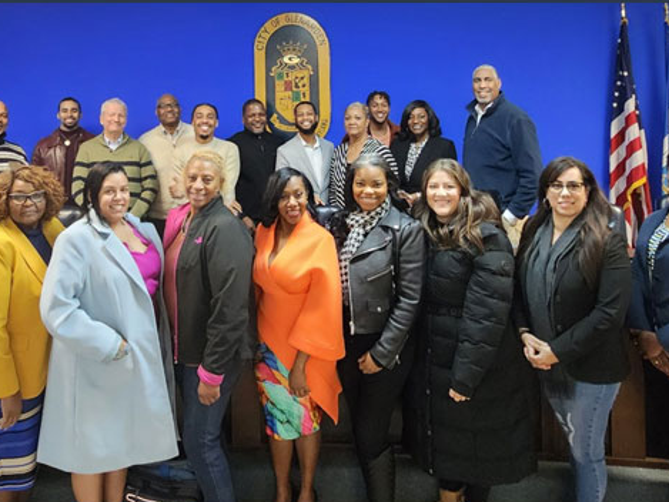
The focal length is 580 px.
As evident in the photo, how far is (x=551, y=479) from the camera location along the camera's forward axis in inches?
97.0

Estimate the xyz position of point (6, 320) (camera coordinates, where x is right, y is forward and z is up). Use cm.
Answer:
(-112, 192, -24)

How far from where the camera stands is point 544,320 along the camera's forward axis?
2080mm

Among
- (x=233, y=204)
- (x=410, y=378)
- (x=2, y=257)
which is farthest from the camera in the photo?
(x=233, y=204)

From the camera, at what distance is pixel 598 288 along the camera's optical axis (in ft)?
6.65

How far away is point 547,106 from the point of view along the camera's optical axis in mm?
5046

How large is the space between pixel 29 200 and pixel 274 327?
975 mm

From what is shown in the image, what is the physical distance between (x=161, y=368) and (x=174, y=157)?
195 cm

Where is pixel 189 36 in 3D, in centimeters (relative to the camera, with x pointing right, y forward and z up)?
(-126, 497, 186)

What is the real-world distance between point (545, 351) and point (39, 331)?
1792 mm

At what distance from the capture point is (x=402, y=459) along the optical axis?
251 cm

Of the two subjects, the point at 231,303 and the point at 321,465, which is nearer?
the point at 231,303

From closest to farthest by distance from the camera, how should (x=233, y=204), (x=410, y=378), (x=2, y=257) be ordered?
(x=2, y=257), (x=410, y=378), (x=233, y=204)

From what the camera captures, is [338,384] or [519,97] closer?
[338,384]

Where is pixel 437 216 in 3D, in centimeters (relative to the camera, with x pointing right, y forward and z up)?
(38, 216, 13)

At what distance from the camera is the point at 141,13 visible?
16.2 ft

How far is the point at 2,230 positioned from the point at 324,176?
205cm

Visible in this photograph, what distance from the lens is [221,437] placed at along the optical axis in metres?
2.30

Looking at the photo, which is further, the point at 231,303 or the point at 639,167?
the point at 639,167

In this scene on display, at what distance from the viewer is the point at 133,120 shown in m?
5.02

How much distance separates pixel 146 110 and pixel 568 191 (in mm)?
3998

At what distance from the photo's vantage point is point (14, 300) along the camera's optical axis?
194 centimetres

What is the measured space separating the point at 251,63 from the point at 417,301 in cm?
352
